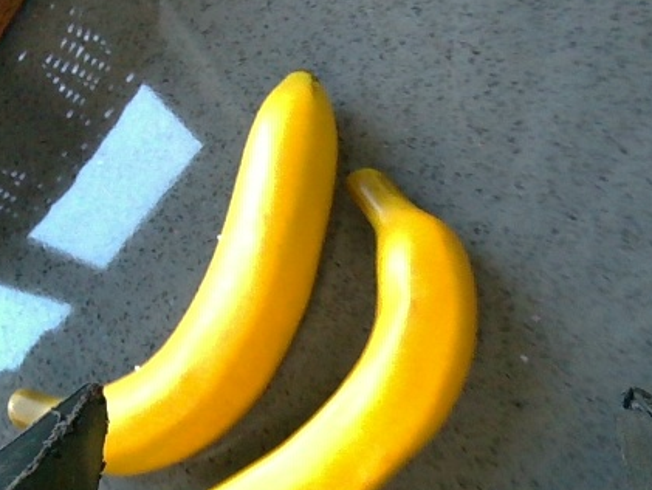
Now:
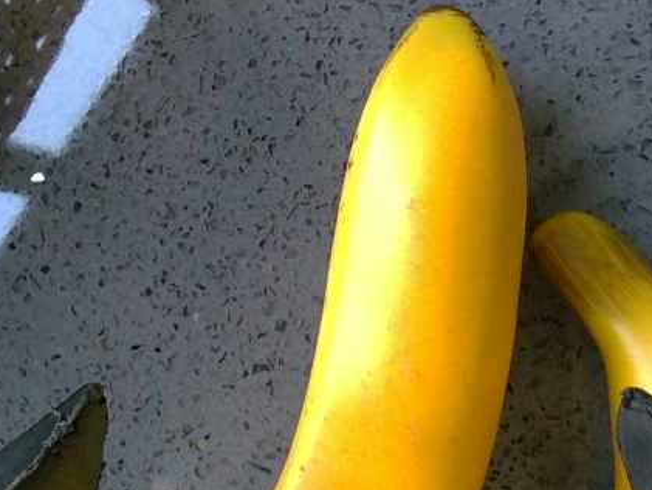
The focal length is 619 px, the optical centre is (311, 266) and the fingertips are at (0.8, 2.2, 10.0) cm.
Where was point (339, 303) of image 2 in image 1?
[235, 220]
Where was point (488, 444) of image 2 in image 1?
[309, 280]
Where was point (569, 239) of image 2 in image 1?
[362, 180]
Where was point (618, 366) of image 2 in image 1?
[375, 235]
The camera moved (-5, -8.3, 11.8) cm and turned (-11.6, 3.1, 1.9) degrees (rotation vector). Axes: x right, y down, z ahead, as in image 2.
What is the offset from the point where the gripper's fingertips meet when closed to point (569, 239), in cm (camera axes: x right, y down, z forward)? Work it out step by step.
In image 1: (362, 180)
Lens distortion: small
Corrected for the turn = (362, 180) rotated by (11.6, -3.1, -1.9) degrees = (325, 46)
Parallax in x = 325 − 569 = -244 px
Pixels from centre = 325 − 311 = 14 px
Depth = (focal length × move right − pixels from centre × move ahead) / parallax = (619 × (-5) − 14 × 11.8) / (-244) = (-3095 − 165.2) / (-244) = -3260.2 / (-244) = 13.4 cm
Right of the camera = (x − centre x) × depth / focal length = (569 − 311) × 13.4 / 619 = 5.6 cm
Down from the camera = (y − centre y) × depth / focal length = (239 − 266) × 13.4 / 619 = -0.6 cm
Offset = (right, down, depth) − fingertips = (5.6, -0.6, 13.4) − (0.8, 2.2, 10.0) = (4.8, -2.8, 3.4) cm
Between the fingers? no
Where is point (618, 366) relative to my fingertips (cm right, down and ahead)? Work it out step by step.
In image 1: (375, 235)
Lens distortion: small
Corrected for the turn = (375, 235) rotated by (11.6, -3.1, -1.9) degrees = (339, 105)
Parallax in x = 339 − 618 = -279 px
Pixels from centre = 339 − 311 = 28 px
Depth = (focal length × move right − pixels from centre × move ahead) / parallax = (619 × (-5) − 28 × 11.8) / (-279) = (-3095 − 330.4) / (-279) = -3425.4 / (-279) = 12.3 cm
Right of the camera = (x − centre x) × depth / focal length = (618 − 311) × 12.3 / 619 = 6.1 cm
Down from the camera = (y − centre y) × depth / focal length = (366 − 266) × 12.3 / 619 = 2.0 cm
Offset = (right, down, depth) − fingertips = (6.1, 2.0, 12.3) − (0.8, 2.2, 10.0) = (5.3, -0.2, 2.3) cm
Between the fingers? no
